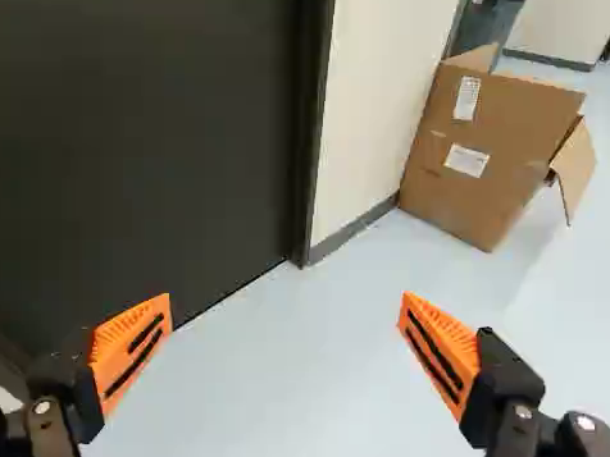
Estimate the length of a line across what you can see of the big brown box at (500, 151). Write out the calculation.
Real size ~ 71.5 cm
Opposite edges: (423, 117), (583, 189)
Size in pixels = sqrt((583 - 423)**2 + (189 - 117)**2) = 175 px
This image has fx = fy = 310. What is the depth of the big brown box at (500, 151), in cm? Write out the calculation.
Depth = focal length * real size / size in pixels = 310 * 71.5 / 175 = 126.7 cm
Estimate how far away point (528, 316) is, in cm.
113.6
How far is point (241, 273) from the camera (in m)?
1.167
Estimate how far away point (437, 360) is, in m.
0.140
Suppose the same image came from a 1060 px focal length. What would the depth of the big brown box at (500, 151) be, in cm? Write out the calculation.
Depth = focal length * real size / size in pixels = 1060 * 71.5 / 175 = 433.1 cm
